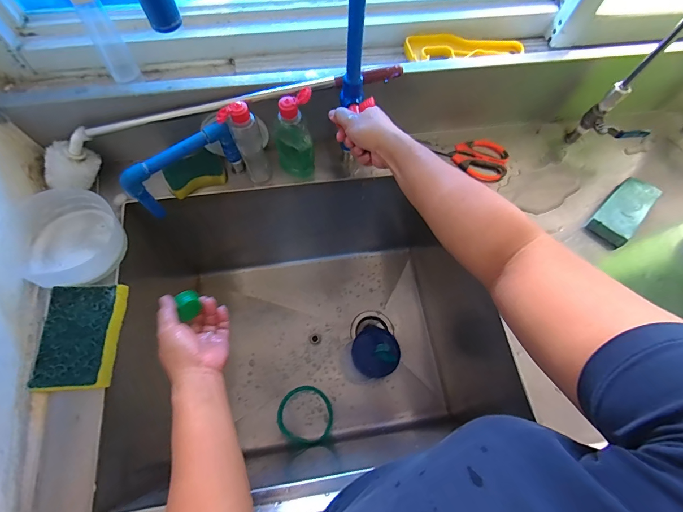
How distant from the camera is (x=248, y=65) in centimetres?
57.0

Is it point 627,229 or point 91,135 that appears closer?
point 91,135

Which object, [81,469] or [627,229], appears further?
[627,229]

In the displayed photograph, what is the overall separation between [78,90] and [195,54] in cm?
18.3

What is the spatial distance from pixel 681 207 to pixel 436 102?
1.717 feet

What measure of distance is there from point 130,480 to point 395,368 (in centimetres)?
57.3

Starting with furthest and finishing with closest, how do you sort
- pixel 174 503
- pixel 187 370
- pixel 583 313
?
pixel 187 370 > pixel 174 503 > pixel 583 313

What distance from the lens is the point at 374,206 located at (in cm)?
127.4

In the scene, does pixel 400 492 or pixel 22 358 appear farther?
pixel 22 358

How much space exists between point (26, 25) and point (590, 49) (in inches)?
36.27

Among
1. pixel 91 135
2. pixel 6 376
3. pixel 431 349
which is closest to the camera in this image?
pixel 6 376

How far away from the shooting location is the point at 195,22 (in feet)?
1.728

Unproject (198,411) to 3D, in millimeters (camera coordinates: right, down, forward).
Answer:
(-160, 173, 382)

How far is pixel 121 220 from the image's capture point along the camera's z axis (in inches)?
22.85

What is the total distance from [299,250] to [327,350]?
707 millimetres

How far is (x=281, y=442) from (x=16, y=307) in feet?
1.987

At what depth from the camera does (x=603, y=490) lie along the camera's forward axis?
195 mm

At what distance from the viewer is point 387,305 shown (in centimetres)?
95.1

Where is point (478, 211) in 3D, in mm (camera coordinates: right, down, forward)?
(145, -47, 362)

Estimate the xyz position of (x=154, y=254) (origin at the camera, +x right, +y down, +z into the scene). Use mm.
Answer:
(-453, -3, 823)

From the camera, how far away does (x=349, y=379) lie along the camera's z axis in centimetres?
87.1

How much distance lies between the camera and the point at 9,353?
0.463 meters

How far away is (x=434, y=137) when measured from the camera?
68.2 centimetres
